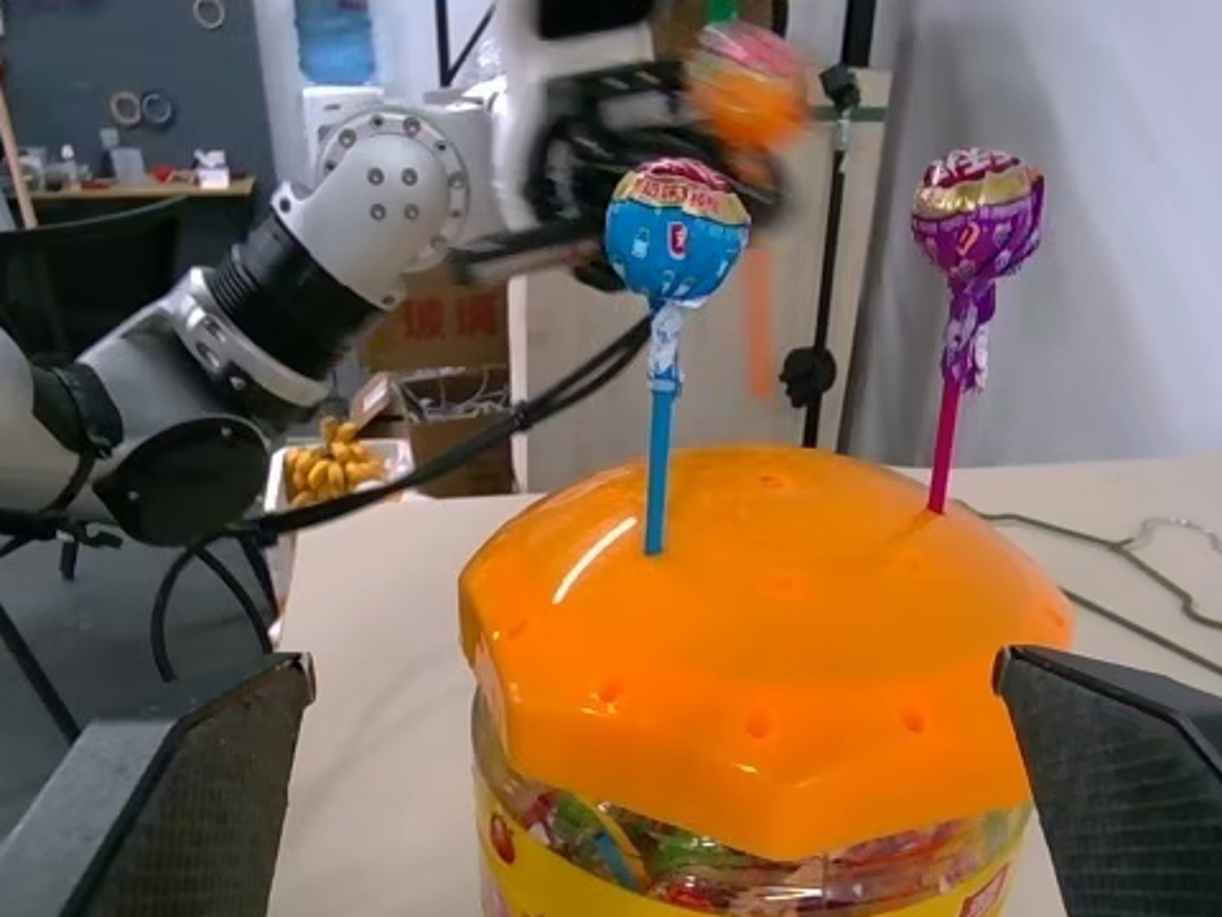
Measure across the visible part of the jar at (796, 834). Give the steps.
Real span ≈ 12.6 cm
Edge pixels: (479, 834), (1022, 834)
Span in pixels = 1022 − 479 = 543 px
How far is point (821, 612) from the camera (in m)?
0.199
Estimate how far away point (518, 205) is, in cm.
32.4
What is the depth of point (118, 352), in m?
0.354
